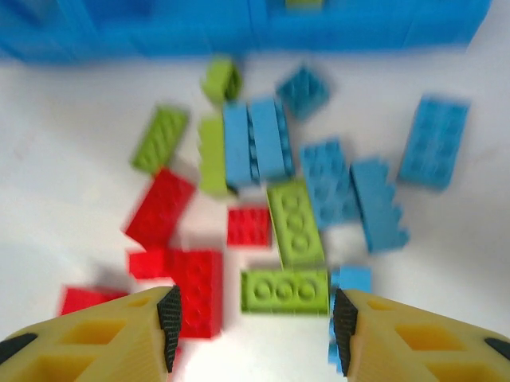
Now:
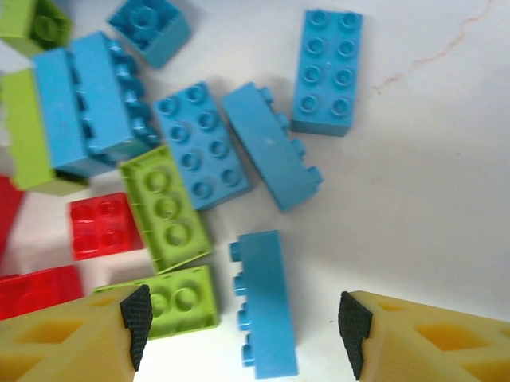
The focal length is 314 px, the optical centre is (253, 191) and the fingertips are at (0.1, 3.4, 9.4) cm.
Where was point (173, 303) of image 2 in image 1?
[296, 293]
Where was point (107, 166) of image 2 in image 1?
[255, 186]
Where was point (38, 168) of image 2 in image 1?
[217, 180]
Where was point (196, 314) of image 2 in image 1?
[310, 305]
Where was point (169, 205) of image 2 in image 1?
[296, 221]
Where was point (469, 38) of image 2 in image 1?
out of view
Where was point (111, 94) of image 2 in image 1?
[275, 139]
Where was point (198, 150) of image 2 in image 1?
[327, 187]
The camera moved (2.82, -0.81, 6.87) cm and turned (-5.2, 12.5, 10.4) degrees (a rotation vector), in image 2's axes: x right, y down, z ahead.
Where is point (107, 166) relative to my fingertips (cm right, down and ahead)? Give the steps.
Match in image 1: (255, 186)
Lens distortion: small
Without the rotation = (255, 186) rotated by (5.2, -12.5, -10.4) degrees = (182, 163)
Shift in x = 182 - 107 = 75 px
Pixels from centre = 182 - 253 = -71 px
Depth = (focal length · move right - pixels from centre · move ahead) / shift = (314 · 2.82 - (-71) · 6.87) / 75 = (885.48 - (-487.77)) / 75 = 1373.25 / 75 = 18.3 cm
Right of the camera = (x - centre x) · depth / focal length = (107 - 253) · 18.3 / 314 = -8.5 cm
Down from the camera = (y - centre y) · depth / focal length = (166 - 191) · 18.3 / 314 = -1.5 cm
From the fingertips = (right, down, depth) - fingertips = (-8.5, -1.5, 18.3) - (0.1, 3.4, 9.4) = (-8.6, -4.9, 8.9) cm
Would the fingertips close on that exact spot? no
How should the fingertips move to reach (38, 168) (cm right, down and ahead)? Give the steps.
Match in image 1: (217, 180)
Lens distortion: small
Without the rotation = (217, 180) rotated by (5.2, -12.5, -10.4) degrees = (140, 164)
Shift in x = 140 - 38 = 102 px
Pixels from centre = 140 - 253 = -113 px
Depth = (focal length · move right - pixels from centre · move ahead) / shift = (314 · 2.82 - (-113) · 6.87) / 102 = (885.48 - (-776.31)) / 102 = 1661.79 / 102 = 16.3 cm
Right of the camera = (x - centre x) · depth / focal length = (38 - 253) · 16.3 / 314 = -11.2 cm
Down from the camera = (y - centre y) · depth / focal length = (168 - 191) · 16.3 / 314 = -1.2 cm
From the fingertips = (right, down, depth) - fingertips = (-11.2, -1.2, 16.3) - (0.1, 3.4, 9.4) = (-11.3, -4.6, 6.9) cm
Would the fingertips close on that exact spot? no
